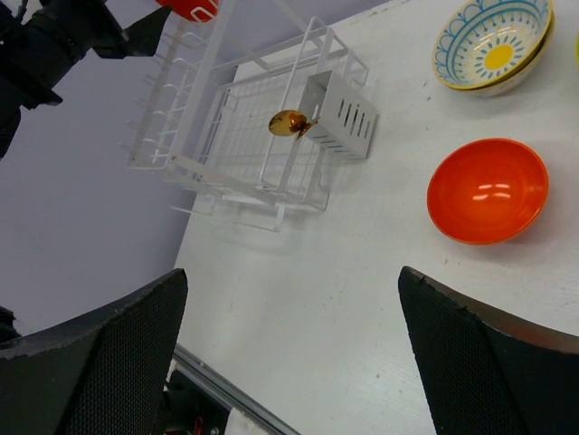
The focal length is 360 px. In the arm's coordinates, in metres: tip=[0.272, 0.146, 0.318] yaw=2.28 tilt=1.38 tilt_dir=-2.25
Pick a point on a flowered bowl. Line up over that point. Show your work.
Flowered bowl: pixel (491, 36)
Where the gripper would land: (507, 334)
Offset right in the picture ≈ 0.068 m (measured parallel to the ground, though from here the point appears left of the landing spot)
Offset up in the picture ≈ 0.336 m
Picture right, in the arm's axes = (cos(yaw), sin(yaw)) = (cos(2.28), sin(2.28)) = (-0.651, 0.759)
Picture up, in the arm's axes = (-sin(yaw), cos(yaw)) = (-0.759, -0.651)
Move = offset right * picture right + offset up * picture up = 0.068 * (-0.651, 0.759) + 0.336 * (-0.759, -0.651) = (-0.299, -0.167) m
Goal = tip + move = (0.272, 0.146) + (-0.299, -0.167) = (-0.027, -0.021) m
Length of the move = sqrt((-0.299)^2 + (-0.167)^2) = 0.342 m
Lined up to begin with (within 0.02 m)? 0.342 >= 0.02, so no
